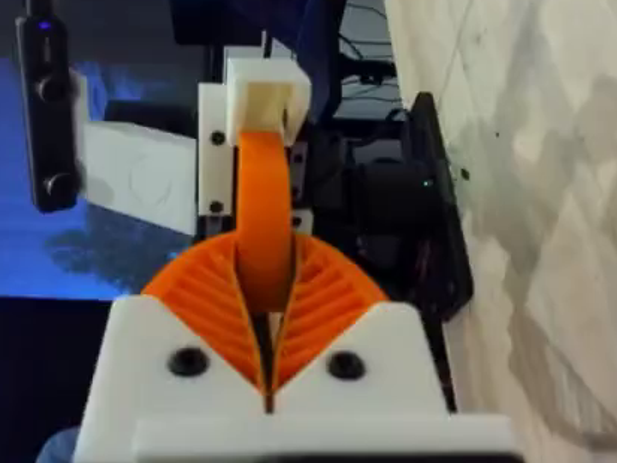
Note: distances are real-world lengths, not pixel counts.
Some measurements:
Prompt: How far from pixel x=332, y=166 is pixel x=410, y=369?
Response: 25.8 cm

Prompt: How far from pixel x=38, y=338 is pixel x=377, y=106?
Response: 185.1 cm

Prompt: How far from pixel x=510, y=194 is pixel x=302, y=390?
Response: 29.5 cm

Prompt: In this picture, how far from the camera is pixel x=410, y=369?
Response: 11.7 cm

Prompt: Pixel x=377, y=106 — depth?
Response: 267.8 cm

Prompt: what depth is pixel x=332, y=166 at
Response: 36.5 cm

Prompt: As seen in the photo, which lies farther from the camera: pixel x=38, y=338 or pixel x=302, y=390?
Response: pixel x=38, y=338

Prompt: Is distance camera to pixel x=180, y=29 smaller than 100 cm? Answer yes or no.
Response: no

